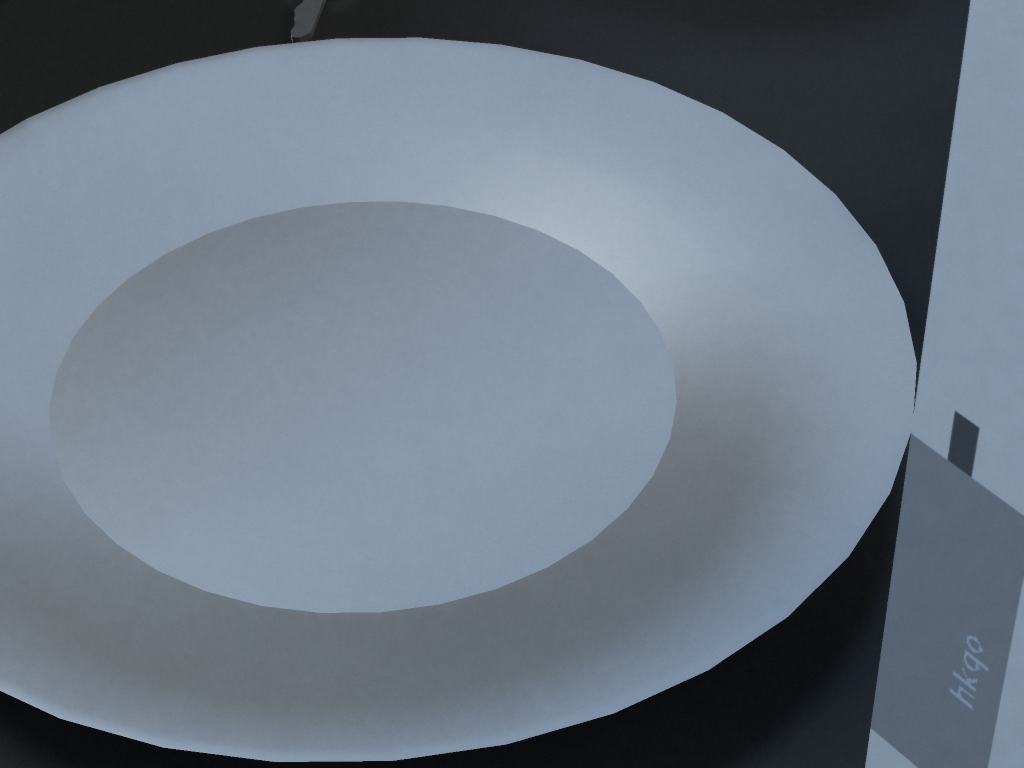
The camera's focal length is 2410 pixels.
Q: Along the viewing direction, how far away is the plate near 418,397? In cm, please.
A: Roughly 55.6 cm from the viewpoint.
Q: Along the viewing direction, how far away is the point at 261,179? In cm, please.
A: Roughly 61.5 cm from the viewpoint.
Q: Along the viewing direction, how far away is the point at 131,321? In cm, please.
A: Roughly 57.7 cm from the viewpoint.
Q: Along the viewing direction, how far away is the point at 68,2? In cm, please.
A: Roughly 69.4 cm from the viewpoint.
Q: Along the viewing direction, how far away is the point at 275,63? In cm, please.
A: Roughly 63.7 cm from the viewpoint.
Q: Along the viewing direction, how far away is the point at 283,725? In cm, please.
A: Roughly 46.4 cm from the viewpoint.
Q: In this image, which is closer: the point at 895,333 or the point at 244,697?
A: That's the point at 244,697.
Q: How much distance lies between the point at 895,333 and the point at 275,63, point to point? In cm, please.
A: I'd say 18.8 cm.
